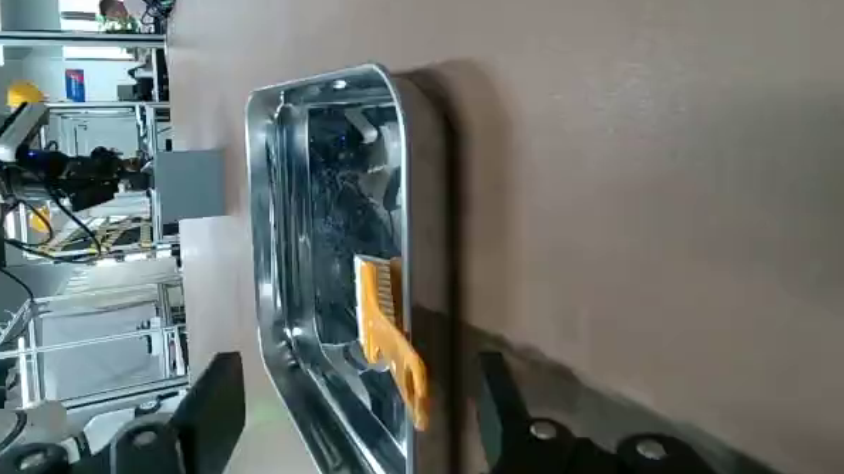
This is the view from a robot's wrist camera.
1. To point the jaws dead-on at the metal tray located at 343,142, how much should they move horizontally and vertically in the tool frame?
Left 1.7 cm, then up 5.5 cm.
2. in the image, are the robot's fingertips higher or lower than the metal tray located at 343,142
Lower.
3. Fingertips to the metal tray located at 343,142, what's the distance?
Approximately 14.8 cm.
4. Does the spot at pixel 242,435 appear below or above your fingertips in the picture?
Below.
